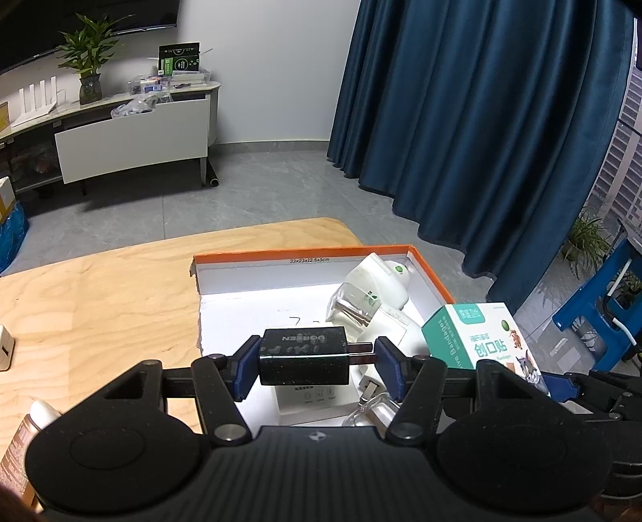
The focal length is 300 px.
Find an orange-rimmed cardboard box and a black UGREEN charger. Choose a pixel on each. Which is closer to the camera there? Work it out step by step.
Orange-rimmed cardboard box: at (429, 273), depth ≈ 29.2 cm
Black UGREEN charger: at (303, 355), depth ≈ 13.2 cm
Depths: 13.2 < 29.2
Closer: black UGREEN charger
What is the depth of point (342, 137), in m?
1.487
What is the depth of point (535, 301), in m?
1.013
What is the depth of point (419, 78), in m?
1.021
